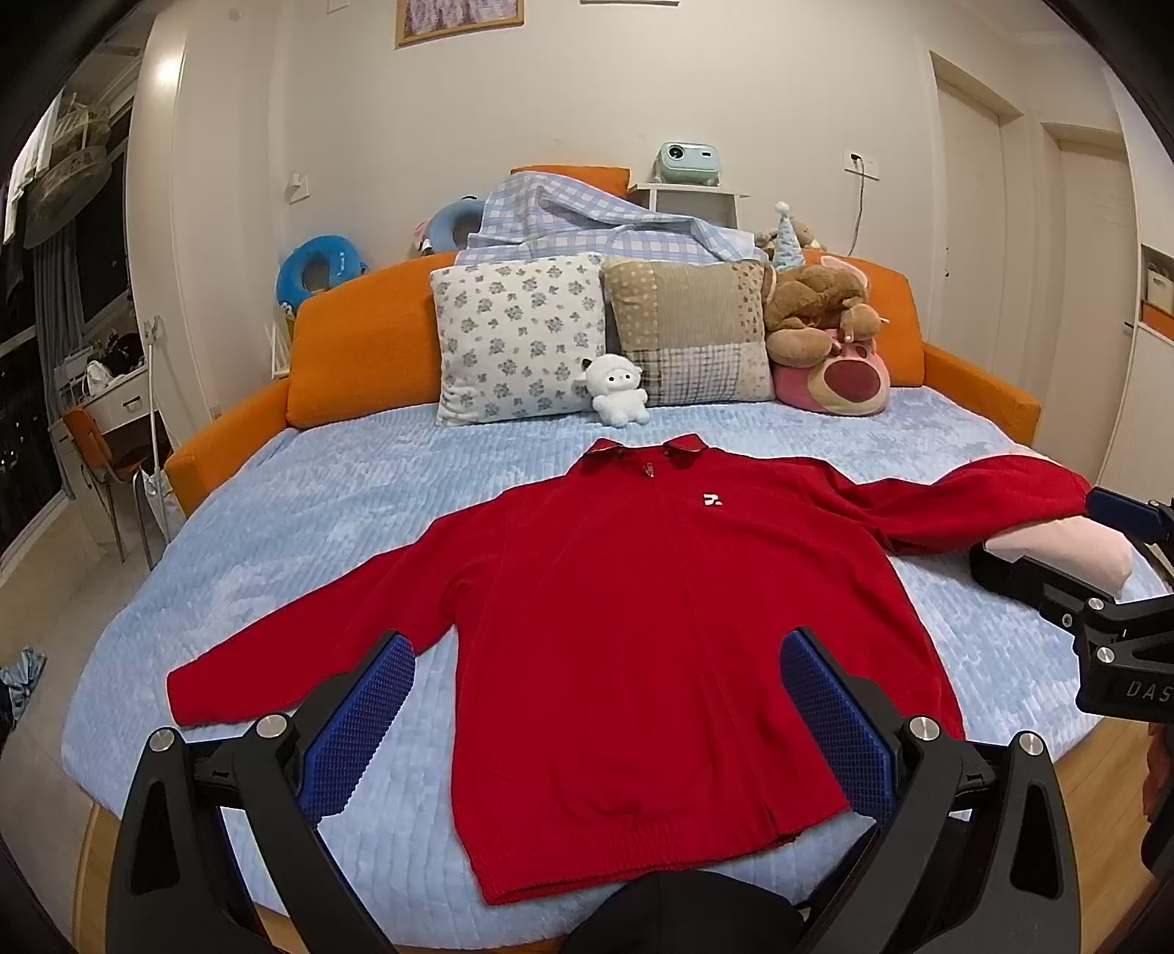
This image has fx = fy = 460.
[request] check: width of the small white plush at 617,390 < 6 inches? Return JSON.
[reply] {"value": true}
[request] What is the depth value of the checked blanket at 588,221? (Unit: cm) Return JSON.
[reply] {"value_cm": 107.1}
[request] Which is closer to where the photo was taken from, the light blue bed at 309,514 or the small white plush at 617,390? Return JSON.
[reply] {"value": "light blue bed"}
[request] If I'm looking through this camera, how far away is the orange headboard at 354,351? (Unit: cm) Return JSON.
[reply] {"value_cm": 105.5}
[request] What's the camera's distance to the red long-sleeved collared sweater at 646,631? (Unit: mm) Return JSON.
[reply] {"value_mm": 443}
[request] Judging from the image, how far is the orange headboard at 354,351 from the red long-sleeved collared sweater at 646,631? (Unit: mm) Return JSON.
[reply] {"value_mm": 1067}
